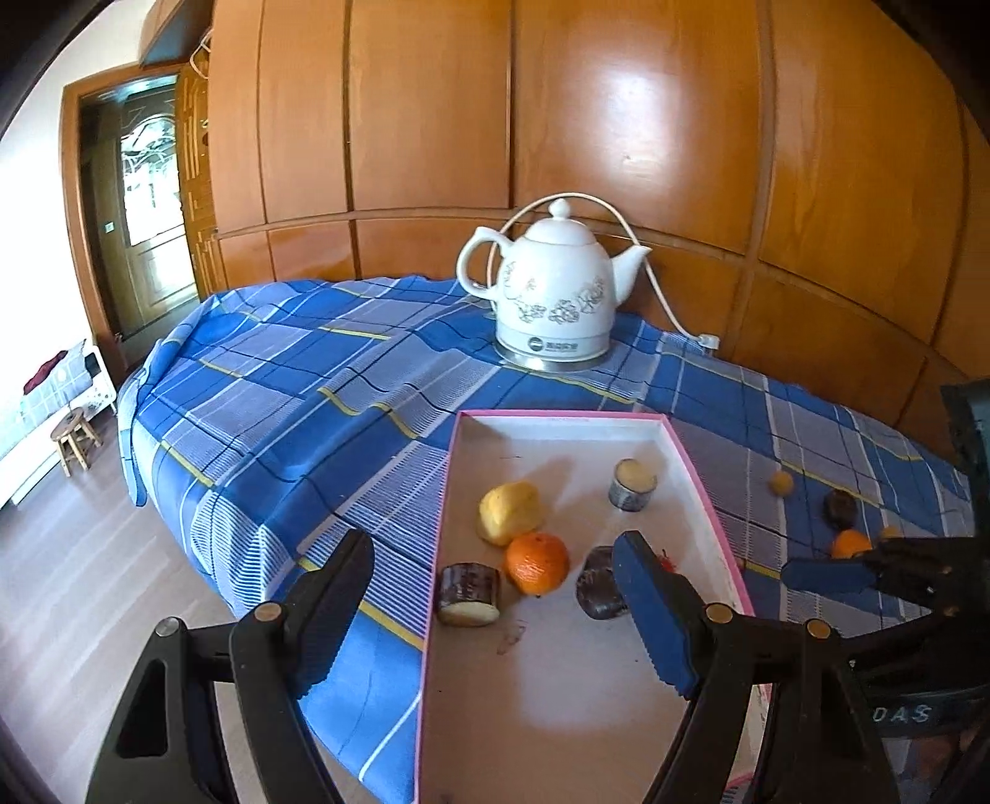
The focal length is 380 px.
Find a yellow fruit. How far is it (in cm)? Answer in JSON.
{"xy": [511, 512], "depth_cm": 24.1}
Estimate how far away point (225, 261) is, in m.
1.005
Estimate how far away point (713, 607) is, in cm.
7.2
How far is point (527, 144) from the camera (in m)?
0.467
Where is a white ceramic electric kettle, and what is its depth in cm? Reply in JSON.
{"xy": [557, 291], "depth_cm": 38.6}
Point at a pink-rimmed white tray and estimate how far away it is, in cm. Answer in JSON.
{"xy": [660, 495], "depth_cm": 28.1}
